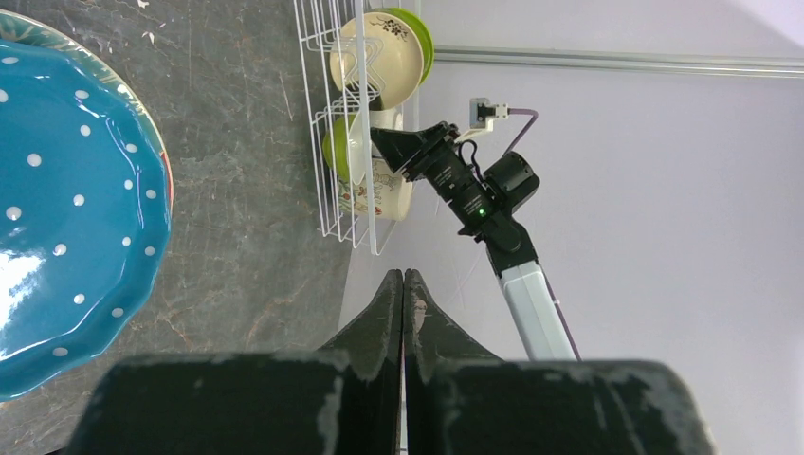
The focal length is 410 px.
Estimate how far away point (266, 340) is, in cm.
58.0
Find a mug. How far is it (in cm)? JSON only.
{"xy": [392, 189], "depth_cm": 67.2}
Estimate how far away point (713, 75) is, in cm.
84.4
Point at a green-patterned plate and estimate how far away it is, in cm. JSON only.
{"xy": [24, 30], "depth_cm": 23.0}
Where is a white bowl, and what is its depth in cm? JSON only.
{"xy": [397, 65], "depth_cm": 66.6}
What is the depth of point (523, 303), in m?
0.537
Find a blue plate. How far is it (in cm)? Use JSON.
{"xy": [84, 210], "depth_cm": 27.4}
